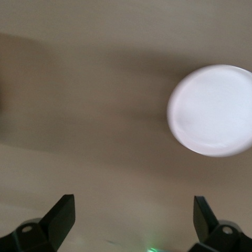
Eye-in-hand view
<question>In the camera on the hand, the pink plate at pixel (220, 110) is how much up or down from the gripper center line?
a. 0.064 meters down
b. 0.064 meters up</question>
<answer>b.</answer>
<question>find the forward offset of the pink plate at pixel (220, 110) from the fingertips along the tool axis
a. 0.384 meters
b. 0.251 meters</question>
<answer>b.</answer>
<question>State the lateral offset of the pink plate at pixel (220, 110) with respect to the gripper tips.
a. 0.155 meters to the left
b. 0.155 meters to the right</question>
<answer>b.</answer>
